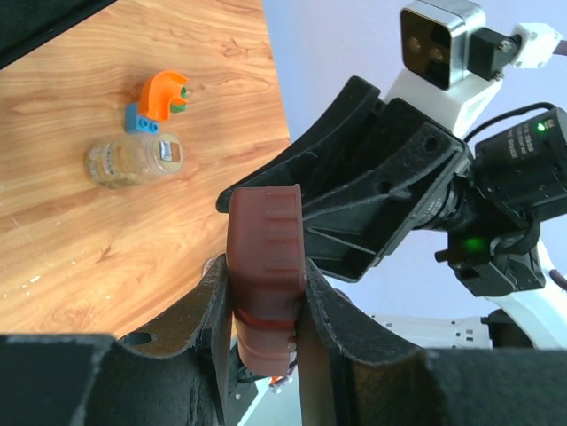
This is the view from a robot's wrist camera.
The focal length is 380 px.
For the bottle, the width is 44 millimeters.
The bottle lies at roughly 361 millimeters from the camera.
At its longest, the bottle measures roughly 99 millimeters.
